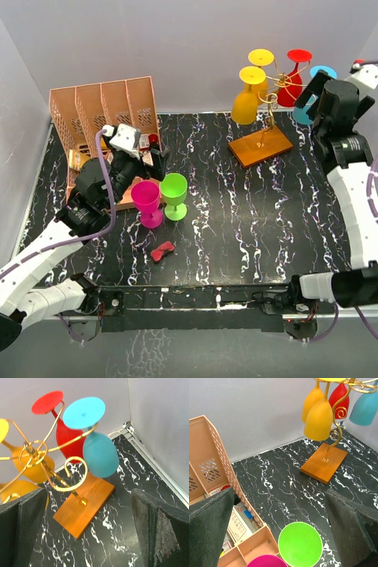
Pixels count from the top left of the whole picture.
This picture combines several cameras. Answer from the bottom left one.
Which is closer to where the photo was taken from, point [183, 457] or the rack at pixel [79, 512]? point [183, 457]
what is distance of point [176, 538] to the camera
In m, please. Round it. Estimated at 0.07 m.
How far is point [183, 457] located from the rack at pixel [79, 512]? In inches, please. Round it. It comes to 14 in.
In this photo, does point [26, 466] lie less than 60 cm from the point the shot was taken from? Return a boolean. True
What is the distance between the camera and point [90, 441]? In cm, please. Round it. 31 cm or so.
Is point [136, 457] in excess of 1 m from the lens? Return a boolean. False
